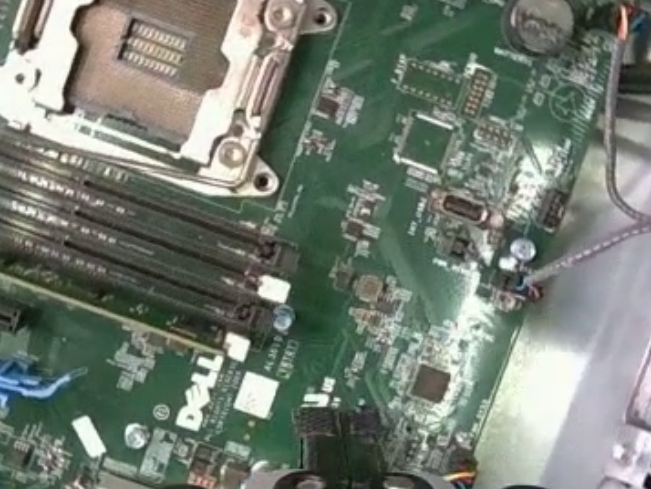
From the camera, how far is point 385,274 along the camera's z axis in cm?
23.9

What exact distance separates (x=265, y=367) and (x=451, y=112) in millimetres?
104

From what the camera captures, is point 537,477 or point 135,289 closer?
point 135,289

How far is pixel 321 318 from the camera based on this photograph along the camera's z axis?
0.786 ft

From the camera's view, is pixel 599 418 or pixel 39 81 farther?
pixel 599 418

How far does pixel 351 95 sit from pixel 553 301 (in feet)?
0.342

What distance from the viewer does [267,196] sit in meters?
0.235

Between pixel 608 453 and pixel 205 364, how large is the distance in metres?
0.150

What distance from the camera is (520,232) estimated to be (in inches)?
9.47

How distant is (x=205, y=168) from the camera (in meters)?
0.231

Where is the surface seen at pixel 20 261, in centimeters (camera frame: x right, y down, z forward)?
(-9.9, 0.6, 23.0)

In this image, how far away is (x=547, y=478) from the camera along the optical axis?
26.7cm

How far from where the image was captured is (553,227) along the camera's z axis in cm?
23.8

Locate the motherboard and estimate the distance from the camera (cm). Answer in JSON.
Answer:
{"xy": [453, 159], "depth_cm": 23.7}

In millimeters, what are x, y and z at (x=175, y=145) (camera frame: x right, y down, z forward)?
(-48, -32, 229)

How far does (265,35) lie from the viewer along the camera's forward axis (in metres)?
0.227

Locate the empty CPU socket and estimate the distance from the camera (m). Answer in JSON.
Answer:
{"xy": [154, 41], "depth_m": 0.227}

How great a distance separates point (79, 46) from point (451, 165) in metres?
0.126
